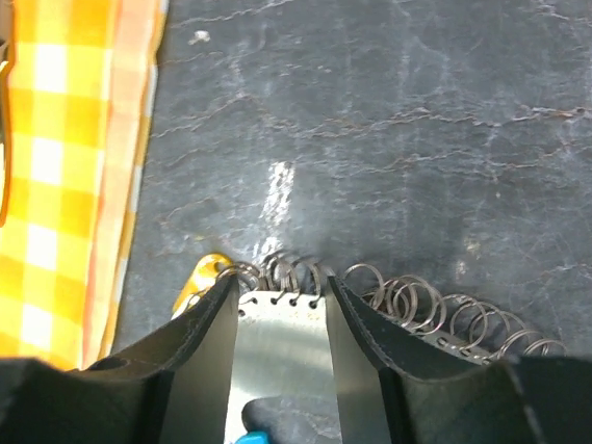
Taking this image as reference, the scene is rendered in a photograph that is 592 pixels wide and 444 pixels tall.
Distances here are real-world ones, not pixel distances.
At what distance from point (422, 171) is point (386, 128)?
2.4 centimetres

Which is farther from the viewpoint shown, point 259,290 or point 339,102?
point 259,290

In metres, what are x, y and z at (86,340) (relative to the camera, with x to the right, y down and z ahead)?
(-0.123, 0.070, 0.234)

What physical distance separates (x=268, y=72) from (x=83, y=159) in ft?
0.382

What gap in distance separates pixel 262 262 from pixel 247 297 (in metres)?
0.019

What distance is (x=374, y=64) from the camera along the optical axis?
0.177m

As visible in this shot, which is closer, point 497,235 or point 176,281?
point 497,235

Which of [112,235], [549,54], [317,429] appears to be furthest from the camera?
[112,235]

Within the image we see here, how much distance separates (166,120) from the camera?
21.1 centimetres

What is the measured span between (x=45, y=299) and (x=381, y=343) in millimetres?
235

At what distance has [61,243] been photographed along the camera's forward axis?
9.26 inches

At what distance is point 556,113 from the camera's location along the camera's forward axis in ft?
0.517

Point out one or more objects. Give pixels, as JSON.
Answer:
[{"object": "wire rings", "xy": [300, 272]}]

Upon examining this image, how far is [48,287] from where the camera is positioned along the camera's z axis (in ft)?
0.794

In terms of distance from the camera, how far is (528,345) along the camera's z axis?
168 mm

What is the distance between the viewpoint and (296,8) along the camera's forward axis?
185 mm

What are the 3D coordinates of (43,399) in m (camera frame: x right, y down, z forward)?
(-0.023, 0.016, 0.035)

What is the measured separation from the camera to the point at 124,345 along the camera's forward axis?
0.765 feet
